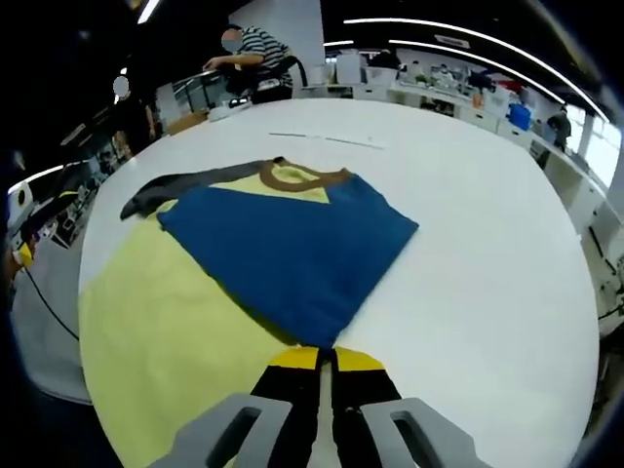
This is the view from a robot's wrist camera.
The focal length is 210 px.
relative depth the surface at <377, 147> wrt the blue sleeve near <292, 244>: 154 millimetres
3D dist the blue sleeve near <292, 244> to the surface at <375, 303>: 83 millimetres
measured depth of the surface at <375, 303>: 142 millimetres
